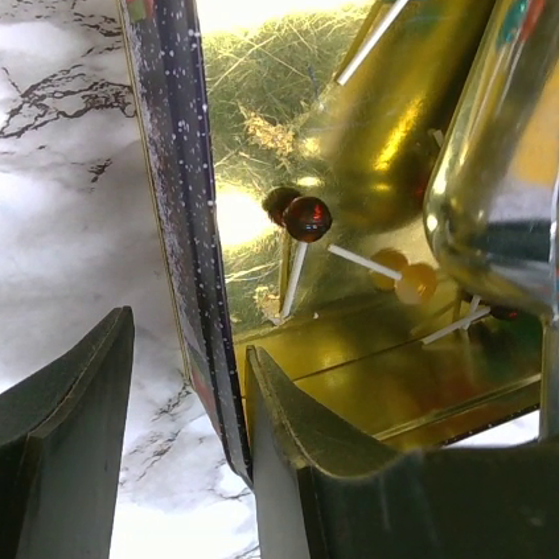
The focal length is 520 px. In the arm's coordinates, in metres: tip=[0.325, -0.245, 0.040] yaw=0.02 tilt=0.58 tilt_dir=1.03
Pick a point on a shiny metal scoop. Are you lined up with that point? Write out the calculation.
Shiny metal scoop: pixel (508, 193)
Spot straight below the gripper: (191, 358)
Offset right in the image ≈ 0.075 m
Offset up in the image ≈ 0.048 m
Image right, in the arm's axes = (cos(yaw), sin(yaw)) = (cos(0.02), sin(0.02)) = (1.000, 0.020)
Image up, in the arm's axes = (-sin(yaw), cos(yaw)) = (-0.020, 1.000)
Move = offset right · image right + offset up · image up = 0.075 · (1.000, 0.020) + 0.048 · (-0.020, 1.000) = (0.074, 0.050) m
New position = tip + move = (0.325, -0.245) + (0.074, 0.050) = (0.399, -0.195) m
Distance to move = √(0.074² + 0.050²) = 0.089 m
Lined up (within 0.02 m)? 0.089 ≥ 0.02, so no
